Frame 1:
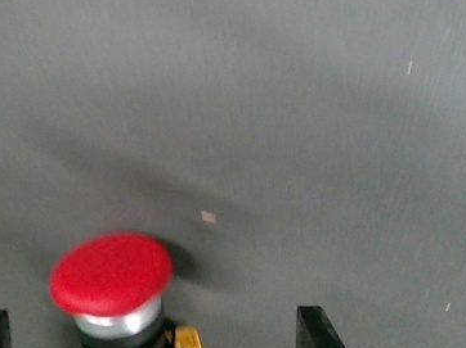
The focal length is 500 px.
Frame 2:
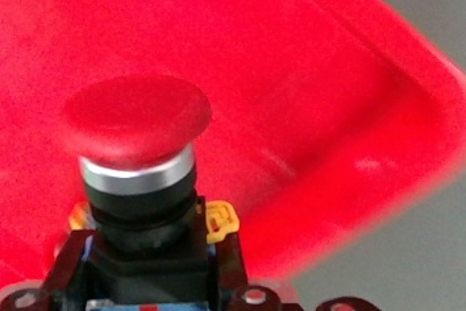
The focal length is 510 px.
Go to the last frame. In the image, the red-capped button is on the left.
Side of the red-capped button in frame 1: left.
